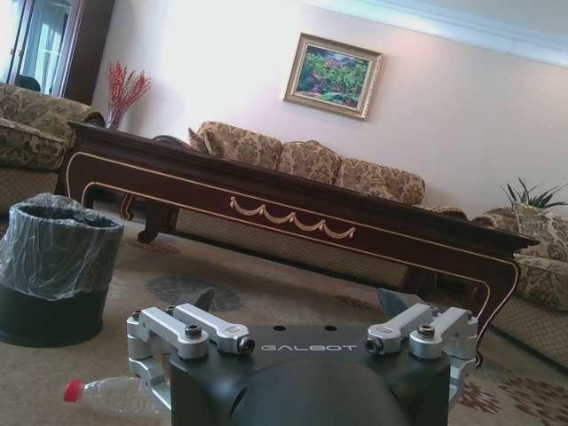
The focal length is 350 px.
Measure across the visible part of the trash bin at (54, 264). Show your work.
Real size ≈ 34.7 cm
Edge pixels: (37, 346), (69, 199)
Size in pixels = √((69 - 37)² + (346 - 199)²) = 150 px
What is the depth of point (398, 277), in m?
2.34
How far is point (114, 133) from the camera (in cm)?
117.2
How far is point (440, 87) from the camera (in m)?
3.21
